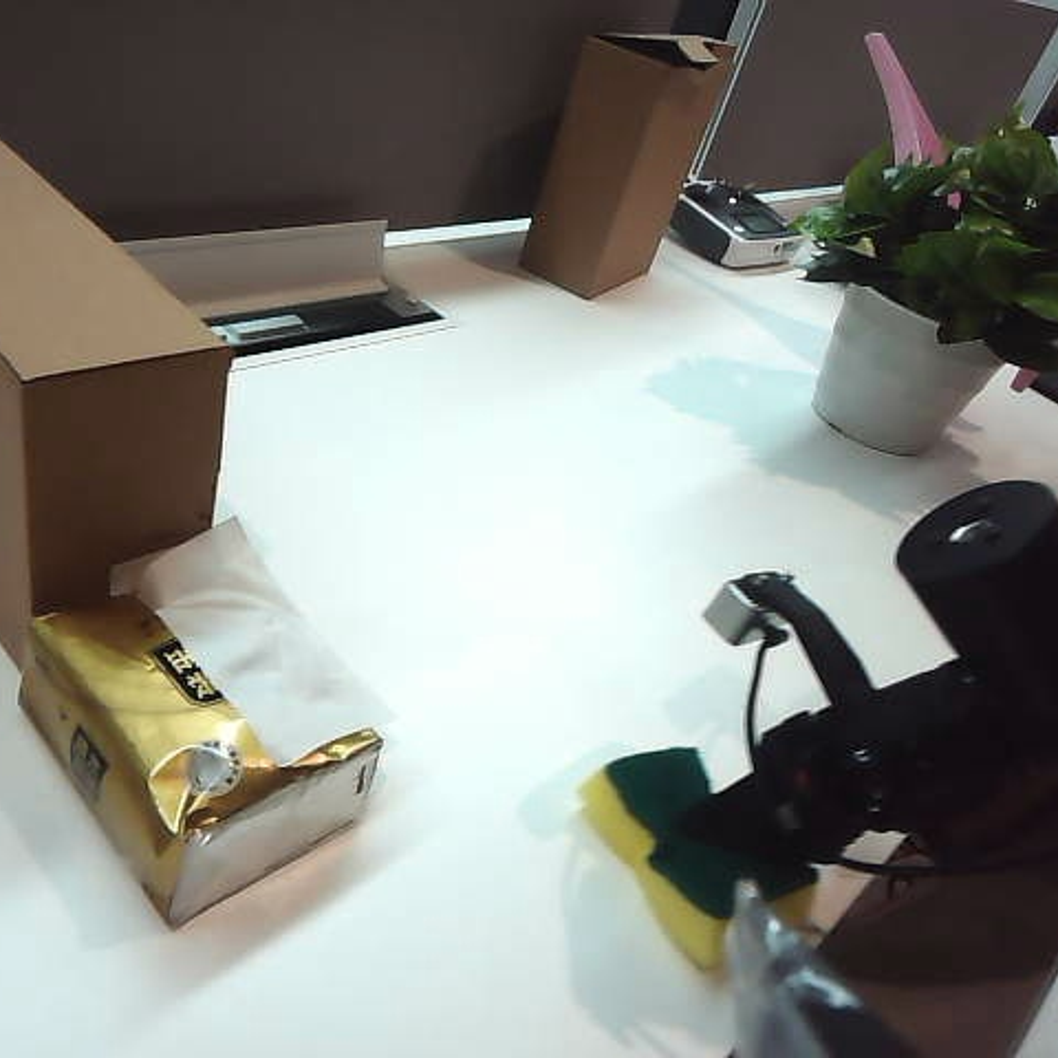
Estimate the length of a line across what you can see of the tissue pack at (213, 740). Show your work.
Physical size ≈ 13.9 cm
Edges: (118, 597), (292, 858)
Size in the image = sqrt((292 - 118)^2 + (858 - 597)^2) = 314 px
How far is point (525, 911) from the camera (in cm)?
44.8
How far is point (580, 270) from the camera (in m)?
1.066
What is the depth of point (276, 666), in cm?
44.8
